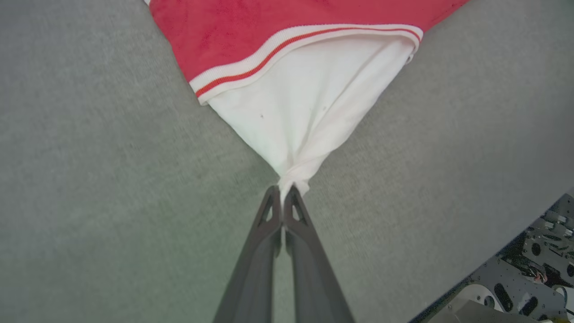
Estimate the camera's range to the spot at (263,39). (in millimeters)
158
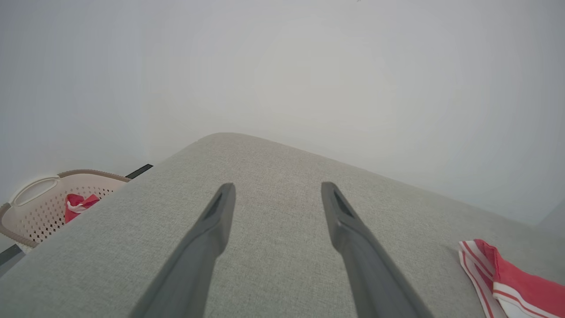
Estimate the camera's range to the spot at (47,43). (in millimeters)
426
